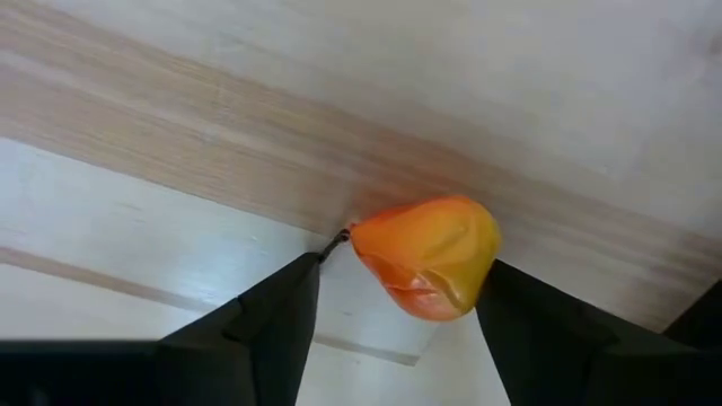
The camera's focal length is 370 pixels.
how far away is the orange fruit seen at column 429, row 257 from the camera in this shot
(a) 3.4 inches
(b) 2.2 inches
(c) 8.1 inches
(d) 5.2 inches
a
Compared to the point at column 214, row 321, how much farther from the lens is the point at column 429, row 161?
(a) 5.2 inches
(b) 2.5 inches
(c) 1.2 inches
c
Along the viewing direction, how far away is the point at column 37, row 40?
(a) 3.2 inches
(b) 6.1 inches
a
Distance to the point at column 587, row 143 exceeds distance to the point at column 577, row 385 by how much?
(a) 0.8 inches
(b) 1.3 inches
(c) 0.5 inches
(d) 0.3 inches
b
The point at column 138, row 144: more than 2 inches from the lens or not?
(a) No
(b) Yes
b
